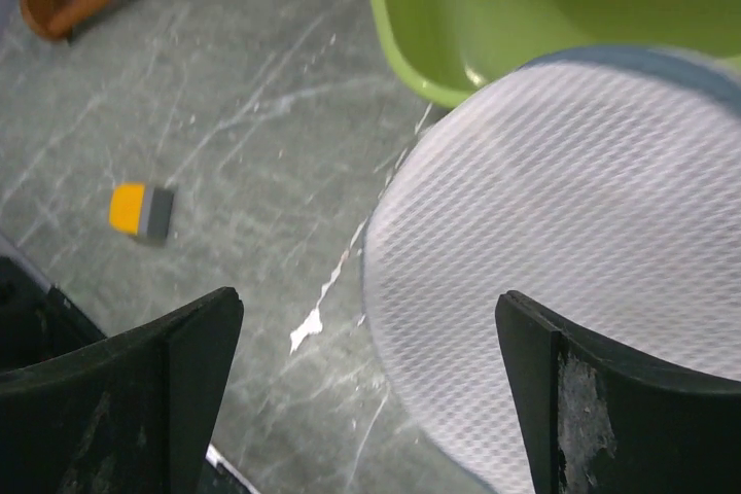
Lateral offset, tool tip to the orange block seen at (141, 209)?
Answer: left: 7.8in
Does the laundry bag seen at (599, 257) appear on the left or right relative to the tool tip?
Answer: right
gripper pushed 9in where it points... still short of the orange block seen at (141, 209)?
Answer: nope
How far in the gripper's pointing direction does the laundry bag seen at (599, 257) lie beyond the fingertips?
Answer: about 0.6in
